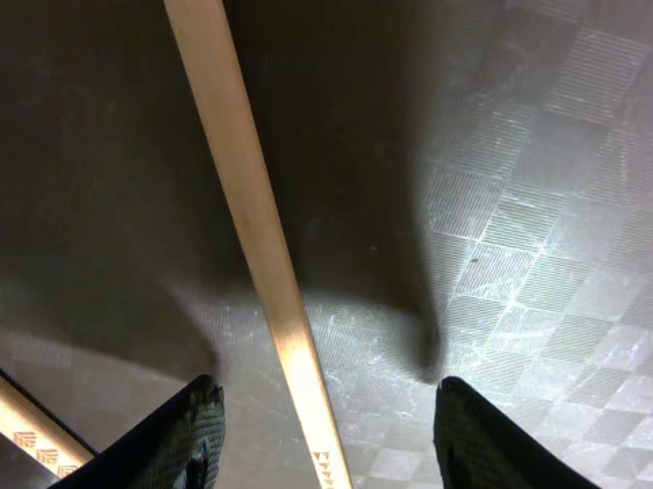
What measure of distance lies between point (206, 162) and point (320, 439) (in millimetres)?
73

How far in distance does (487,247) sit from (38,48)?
3.19 inches

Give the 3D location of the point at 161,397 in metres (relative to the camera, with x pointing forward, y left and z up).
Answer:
(0.101, 0.038, -0.035)

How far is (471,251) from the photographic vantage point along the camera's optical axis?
8.4cm

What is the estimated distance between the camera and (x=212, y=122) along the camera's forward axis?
0.230 feet

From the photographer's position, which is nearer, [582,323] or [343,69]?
[343,69]

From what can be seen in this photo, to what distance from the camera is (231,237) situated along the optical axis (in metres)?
0.081

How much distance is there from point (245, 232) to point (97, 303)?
3.5 centimetres

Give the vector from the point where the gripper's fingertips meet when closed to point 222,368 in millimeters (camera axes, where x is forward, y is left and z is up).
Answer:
(2, 21, 6)

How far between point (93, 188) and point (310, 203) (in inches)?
1.48

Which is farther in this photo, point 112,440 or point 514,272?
point 112,440

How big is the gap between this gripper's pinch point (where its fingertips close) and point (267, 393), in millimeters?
14

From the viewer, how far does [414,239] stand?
0.082 m

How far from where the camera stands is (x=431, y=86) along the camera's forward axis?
6.9 cm

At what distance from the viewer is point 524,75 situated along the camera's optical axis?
69 millimetres

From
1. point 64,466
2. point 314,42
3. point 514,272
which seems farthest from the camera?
point 64,466

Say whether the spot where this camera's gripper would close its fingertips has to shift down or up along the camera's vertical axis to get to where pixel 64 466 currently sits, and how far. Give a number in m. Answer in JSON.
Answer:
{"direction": "down", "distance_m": 0.021}

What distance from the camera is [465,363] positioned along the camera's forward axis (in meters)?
0.099

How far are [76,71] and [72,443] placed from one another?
0.089 meters

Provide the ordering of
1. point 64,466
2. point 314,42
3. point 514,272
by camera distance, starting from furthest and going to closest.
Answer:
1. point 64,466
2. point 514,272
3. point 314,42

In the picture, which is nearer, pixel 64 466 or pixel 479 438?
pixel 479 438

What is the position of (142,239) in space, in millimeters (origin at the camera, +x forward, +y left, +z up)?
(81, 34, 1)

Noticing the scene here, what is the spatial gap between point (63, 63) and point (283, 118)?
0.034 m

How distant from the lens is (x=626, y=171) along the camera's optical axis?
7.7cm

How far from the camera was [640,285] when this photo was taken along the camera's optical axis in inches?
3.53

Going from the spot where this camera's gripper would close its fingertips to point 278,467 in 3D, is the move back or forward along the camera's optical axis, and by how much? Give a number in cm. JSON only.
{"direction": "forward", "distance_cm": 2.1}

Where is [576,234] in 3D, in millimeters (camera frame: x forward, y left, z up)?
(83, -47, 2)
